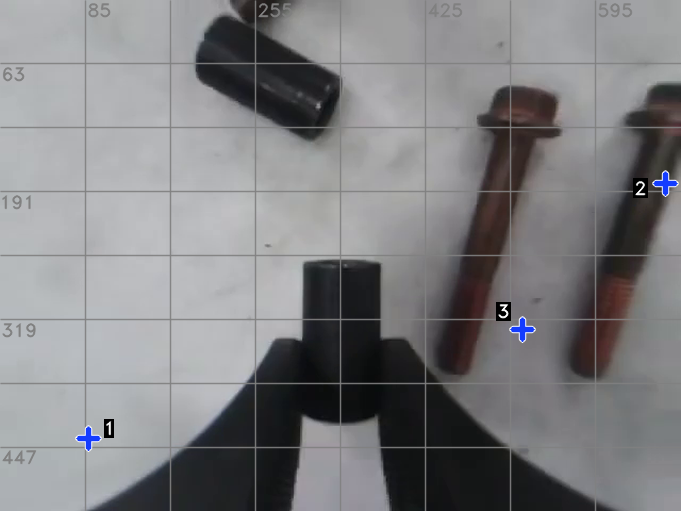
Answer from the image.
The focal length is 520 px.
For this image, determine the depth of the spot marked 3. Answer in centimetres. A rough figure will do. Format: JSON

{"estimate_cm": 14}

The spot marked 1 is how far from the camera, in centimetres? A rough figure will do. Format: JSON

{"estimate_cm": 16}

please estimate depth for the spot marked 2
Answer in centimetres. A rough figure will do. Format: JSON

{"estimate_cm": 13}

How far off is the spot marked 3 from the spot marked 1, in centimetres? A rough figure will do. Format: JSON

{"estimate_cm": 13}

